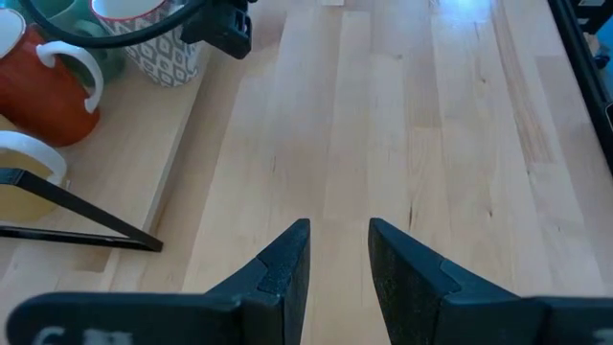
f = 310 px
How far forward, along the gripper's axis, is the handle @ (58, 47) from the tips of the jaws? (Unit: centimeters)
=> The handle @ (58, 47): 21.7 cm.
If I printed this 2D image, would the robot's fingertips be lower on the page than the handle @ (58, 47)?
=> Yes.
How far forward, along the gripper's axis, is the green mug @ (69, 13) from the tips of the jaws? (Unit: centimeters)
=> The green mug @ (69, 13): 26.9 cm.
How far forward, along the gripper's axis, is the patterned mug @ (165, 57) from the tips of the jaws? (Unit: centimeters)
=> The patterned mug @ (165, 57): 29.0 cm.
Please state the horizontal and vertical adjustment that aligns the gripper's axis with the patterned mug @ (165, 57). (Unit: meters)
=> Shift 0.180 m to the left and 0.063 m up.
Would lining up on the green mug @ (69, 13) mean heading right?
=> No.
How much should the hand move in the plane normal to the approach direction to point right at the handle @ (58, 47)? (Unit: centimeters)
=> The sideways and vertical offset from the gripper's axis to the handle @ (58, 47) is 24.8 cm to the left and 7.0 cm up.
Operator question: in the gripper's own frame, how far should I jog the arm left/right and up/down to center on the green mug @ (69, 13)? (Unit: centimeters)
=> The sideways and vertical offset from the gripper's axis to the green mug @ (69, 13) is 26.7 cm to the left and 10.6 cm up.
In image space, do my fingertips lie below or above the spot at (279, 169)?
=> In the 2D image, the fingertips are below the spot at (279, 169).
